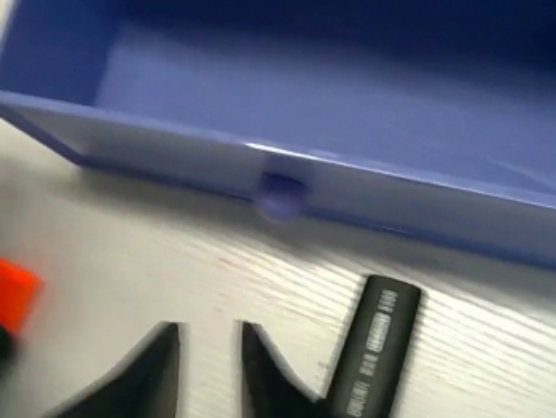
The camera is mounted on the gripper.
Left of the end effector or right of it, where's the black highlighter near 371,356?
right
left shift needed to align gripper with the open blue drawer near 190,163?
yep
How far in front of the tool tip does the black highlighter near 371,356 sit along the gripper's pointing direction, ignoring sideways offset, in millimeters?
38 millimeters
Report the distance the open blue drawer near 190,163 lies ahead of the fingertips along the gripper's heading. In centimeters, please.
9.5 centimeters
